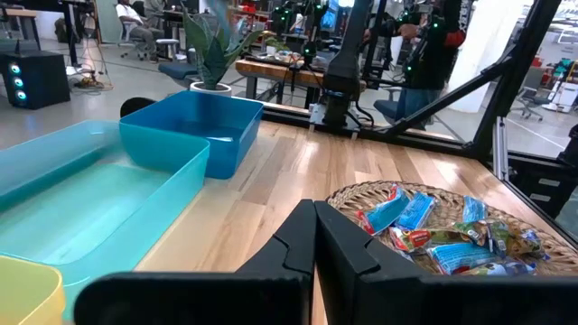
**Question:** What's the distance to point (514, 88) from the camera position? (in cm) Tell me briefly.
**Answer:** Point (514, 88) lies at roughly 66.3 cm from the camera.

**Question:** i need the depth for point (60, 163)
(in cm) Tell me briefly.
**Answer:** The camera sees point (60, 163) at a depth of 38.4 cm.

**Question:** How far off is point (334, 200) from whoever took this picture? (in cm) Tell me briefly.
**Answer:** The distance between the lens and point (334, 200) is 43.6 cm.

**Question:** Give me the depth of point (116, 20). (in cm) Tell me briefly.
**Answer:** Point (116, 20) sits 391.8 cm from the camera.

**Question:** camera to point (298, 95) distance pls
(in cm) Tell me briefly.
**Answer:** The estimated depth of point (298, 95) from the camera is 210.2 cm.

